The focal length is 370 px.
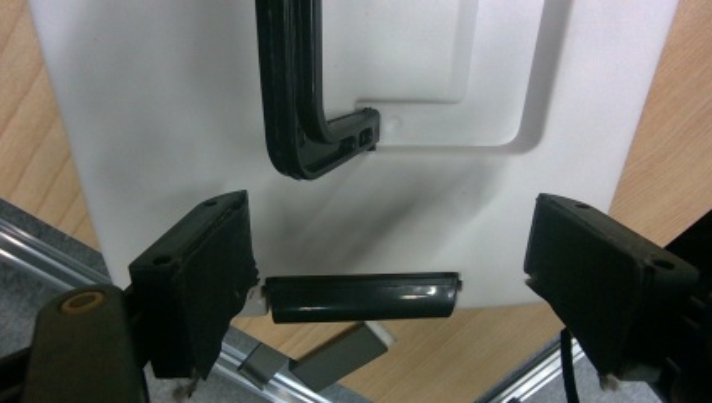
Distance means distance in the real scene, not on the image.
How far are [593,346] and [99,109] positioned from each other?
0.447ft

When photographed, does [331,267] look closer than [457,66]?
No

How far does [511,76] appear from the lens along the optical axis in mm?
110

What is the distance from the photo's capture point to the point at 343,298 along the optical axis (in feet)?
0.419

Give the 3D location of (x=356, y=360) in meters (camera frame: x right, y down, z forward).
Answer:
(0.000, 0.076, 0.174)

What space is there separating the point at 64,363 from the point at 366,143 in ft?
0.254

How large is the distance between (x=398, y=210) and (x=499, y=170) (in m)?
0.035

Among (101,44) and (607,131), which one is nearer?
(101,44)

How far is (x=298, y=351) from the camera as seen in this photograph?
17.3 centimetres

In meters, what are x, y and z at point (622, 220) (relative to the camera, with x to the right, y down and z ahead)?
(0.118, 0.008, 0.161)

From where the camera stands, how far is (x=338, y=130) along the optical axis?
0.085 metres

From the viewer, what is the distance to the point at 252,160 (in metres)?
0.107

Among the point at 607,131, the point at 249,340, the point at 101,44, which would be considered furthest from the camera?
the point at 249,340

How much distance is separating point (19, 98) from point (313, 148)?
11.4cm

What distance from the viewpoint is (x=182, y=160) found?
0.109m

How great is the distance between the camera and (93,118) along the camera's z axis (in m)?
0.102

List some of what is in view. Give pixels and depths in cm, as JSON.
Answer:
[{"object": "handle", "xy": [294, 108], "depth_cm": 6.6}, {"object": "black latch", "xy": [361, 296], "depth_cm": 12.8}, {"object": "lid", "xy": [168, 126], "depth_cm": 10.5}]

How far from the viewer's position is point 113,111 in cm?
10.2
